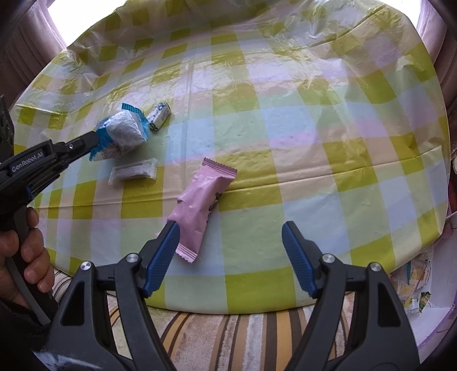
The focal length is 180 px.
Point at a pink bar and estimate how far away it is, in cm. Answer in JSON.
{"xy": [203, 200], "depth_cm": 13.6}
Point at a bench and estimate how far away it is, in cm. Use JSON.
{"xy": [286, 128], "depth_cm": 17.8}
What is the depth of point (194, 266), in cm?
13.6
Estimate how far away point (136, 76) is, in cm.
28.4
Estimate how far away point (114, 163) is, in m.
0.194
